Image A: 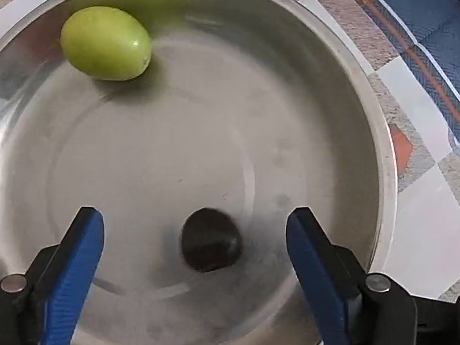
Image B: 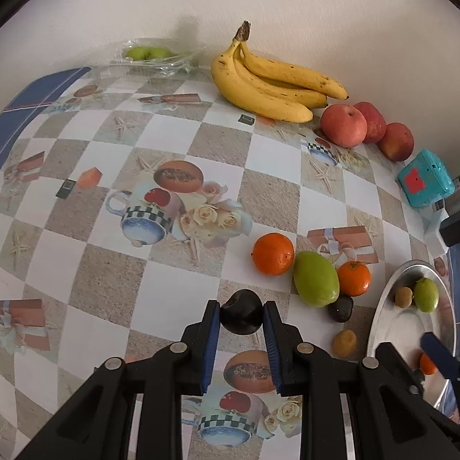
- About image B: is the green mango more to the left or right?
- right
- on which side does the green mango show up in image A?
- left
